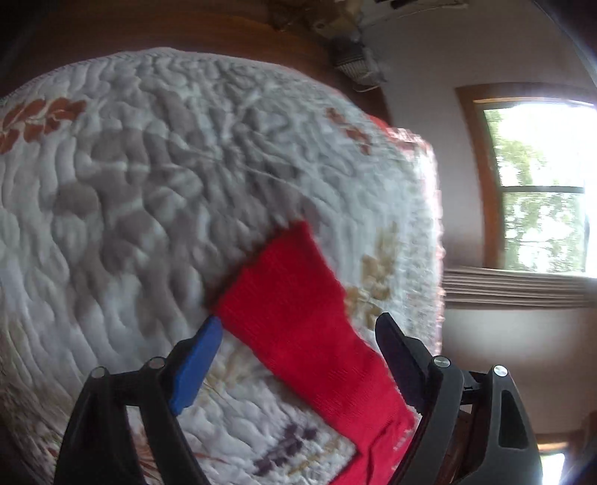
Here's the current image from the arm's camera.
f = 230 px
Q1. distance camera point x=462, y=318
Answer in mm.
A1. It's roughly 1599 mm from the lens.

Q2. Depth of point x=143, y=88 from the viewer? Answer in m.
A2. 0.103 m or so.

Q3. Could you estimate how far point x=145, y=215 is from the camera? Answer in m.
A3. 0.110 m.

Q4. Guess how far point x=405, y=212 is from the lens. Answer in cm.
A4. Depth: 31.8 cm.

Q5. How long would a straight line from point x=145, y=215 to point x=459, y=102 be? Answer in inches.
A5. Around 81.9 in, point to point.

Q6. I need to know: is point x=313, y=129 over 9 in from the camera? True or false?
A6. false

